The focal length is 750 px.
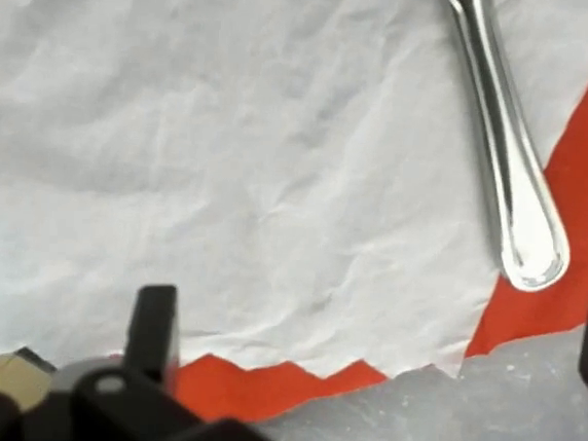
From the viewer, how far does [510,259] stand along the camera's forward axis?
0.787ft

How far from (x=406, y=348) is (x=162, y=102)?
0.400 ft

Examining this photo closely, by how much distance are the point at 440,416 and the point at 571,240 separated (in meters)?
0.084

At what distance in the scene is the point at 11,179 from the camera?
0.190m

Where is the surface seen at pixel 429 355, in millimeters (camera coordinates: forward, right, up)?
(259, 46, -46)

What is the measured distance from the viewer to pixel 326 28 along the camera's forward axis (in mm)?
188

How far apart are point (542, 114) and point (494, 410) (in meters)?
0.124

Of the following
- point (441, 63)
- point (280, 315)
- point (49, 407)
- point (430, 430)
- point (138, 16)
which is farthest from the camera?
point (430, 430)

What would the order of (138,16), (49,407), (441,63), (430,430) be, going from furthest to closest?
(430,430) → (441,63) → (138,16) → (49,407)

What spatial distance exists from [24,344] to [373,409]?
125mm

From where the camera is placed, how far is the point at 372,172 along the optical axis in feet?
0.699

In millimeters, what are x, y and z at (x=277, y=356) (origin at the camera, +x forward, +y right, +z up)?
(244, -6, -44)

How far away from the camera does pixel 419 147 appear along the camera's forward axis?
8.35 inches

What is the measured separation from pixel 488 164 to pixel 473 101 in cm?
2.1

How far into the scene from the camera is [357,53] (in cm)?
19.3

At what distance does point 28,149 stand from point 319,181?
78mm

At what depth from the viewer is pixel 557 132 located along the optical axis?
221 millimetres

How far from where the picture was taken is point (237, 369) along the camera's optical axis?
245 mm

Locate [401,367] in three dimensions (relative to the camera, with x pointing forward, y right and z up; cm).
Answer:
(26.0, 3.6, -5.0)

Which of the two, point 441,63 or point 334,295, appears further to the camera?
point 334,295

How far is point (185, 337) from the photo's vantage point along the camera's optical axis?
0.757 ft

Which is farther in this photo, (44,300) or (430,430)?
(430,430)

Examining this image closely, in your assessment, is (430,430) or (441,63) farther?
(430,430)
